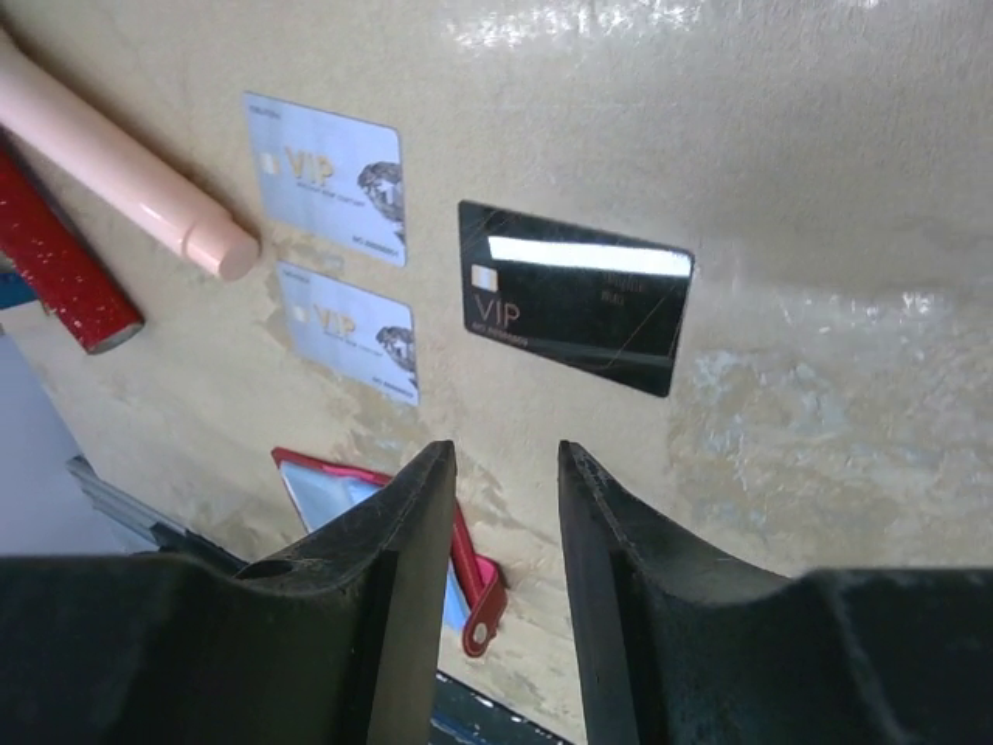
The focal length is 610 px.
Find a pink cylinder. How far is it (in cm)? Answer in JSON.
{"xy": [42, 112], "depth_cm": 28.6}
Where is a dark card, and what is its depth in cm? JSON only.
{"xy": [584, 298], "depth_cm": 20.4}
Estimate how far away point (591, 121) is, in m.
0.172
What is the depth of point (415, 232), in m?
0.232
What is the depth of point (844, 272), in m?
0.155
